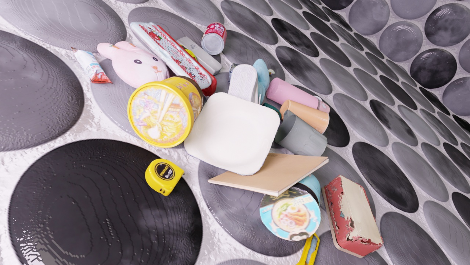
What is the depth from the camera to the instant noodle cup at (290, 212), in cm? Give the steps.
Opposite edges: (304, 177), (304, 239)
True size parallel to the image plane ≈ 12.0 cm
Apparent size = 239 - 177 = 62 px
Focal length ≈ 340 px
Depth = focal length × true size / apparent size = 340 × 12.0 / 62 = 65.8 cm
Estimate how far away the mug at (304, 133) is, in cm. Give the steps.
Opposite edges: (280, 124), (323, 153)
True size parallel to the image plane ≈ 13.0 cm
Apparent size = √((323 - 280)² + (153 - 124)²) = 52 px
Depth = focal length × true size / apparent size = 340 × 13.0 / 52 = 85.0 cm
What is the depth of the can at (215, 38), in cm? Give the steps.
Opposite edges: (214, 22), (214, 55)
True size parallel to the image plane ≈ 9.6 cm
Apparent size = 55 - 22 = 33 px
Depth = focal length × true size / apparent size = 340 × 9.6 / 33 = 98.9 cm
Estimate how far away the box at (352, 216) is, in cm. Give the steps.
Opposite edges: (334, 178), (363, 257)
True size parallel to the image plane ≈ 18.6 cm
Apparent size = √((363 - 334)² + (257 - 178)²) = 84 px
Depth = focal length × true size / apparent size = 340 × 18.6 / 84 = 75.3 cm
